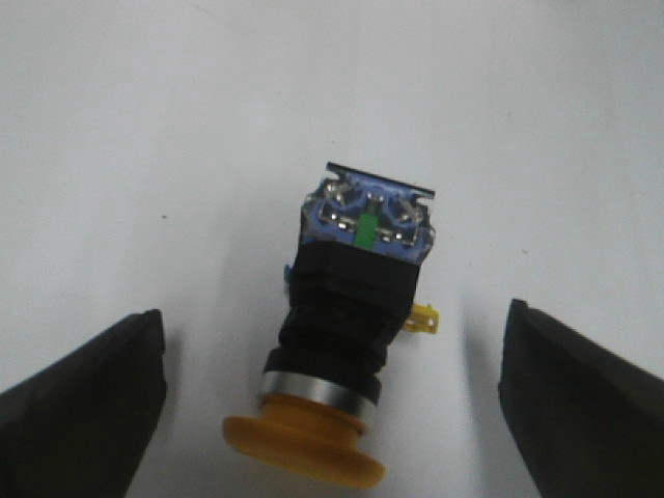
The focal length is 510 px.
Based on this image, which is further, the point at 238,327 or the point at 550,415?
the point at 238,327

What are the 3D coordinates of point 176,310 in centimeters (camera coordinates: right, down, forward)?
(-4.8, 2.6, 15.6)

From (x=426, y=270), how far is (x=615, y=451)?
0.096 m

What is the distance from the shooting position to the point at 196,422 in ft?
0.466

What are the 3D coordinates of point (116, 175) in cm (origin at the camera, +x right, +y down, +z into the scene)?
(-7.4, -1.7, 17.5)

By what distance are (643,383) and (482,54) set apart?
0.167 metres

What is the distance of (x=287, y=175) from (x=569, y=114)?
0.368 ft

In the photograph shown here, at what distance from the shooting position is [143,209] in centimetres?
17.0

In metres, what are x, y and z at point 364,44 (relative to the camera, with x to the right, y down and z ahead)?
(0.013, -0.075, 0.210)

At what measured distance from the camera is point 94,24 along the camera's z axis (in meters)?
0.206

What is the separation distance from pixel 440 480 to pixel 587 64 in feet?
0.561

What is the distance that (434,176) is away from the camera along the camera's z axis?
0.183m

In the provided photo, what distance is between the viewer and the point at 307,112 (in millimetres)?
193

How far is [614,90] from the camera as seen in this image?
20.5 cm

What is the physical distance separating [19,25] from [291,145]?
0.122 meters

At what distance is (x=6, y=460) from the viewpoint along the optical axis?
6.2cm

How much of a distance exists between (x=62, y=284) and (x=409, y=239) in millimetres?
106

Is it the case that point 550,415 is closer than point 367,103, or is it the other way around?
point 550,415

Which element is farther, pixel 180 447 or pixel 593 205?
pixel 593 205

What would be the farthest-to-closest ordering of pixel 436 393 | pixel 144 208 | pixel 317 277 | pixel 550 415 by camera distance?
pixel 144 208, pixel 436 393, pixel 317 277, pixel 550 415

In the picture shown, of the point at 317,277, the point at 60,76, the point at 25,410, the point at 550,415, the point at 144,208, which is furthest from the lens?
the point at 60,76

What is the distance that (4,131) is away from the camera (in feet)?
0.591

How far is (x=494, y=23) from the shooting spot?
21.9 cm
